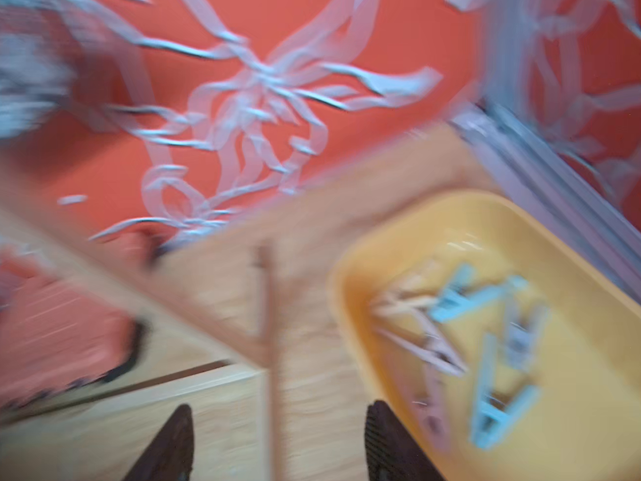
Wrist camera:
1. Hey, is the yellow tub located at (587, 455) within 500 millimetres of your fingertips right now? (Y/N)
Y
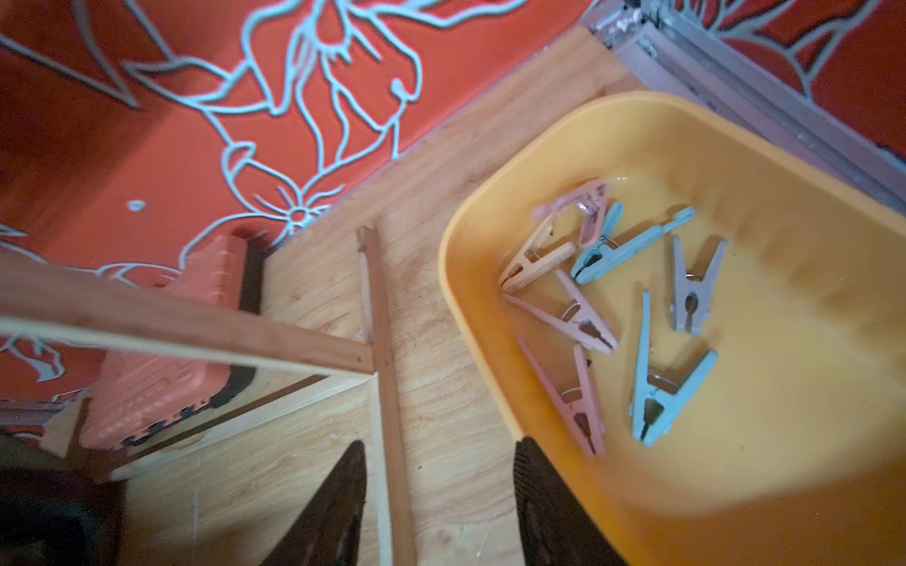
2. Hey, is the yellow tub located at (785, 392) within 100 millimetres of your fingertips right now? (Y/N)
N
